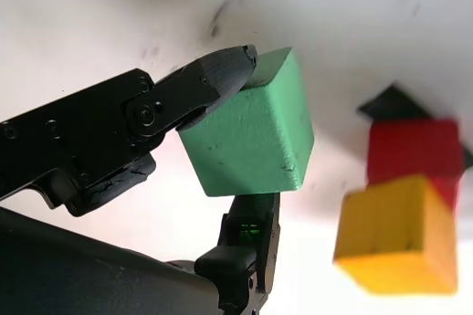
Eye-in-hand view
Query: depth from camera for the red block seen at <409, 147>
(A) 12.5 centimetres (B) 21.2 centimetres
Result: B
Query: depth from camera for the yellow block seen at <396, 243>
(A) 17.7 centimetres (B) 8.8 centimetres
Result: A
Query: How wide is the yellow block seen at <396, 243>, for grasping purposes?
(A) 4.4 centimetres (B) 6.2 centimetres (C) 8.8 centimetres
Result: B
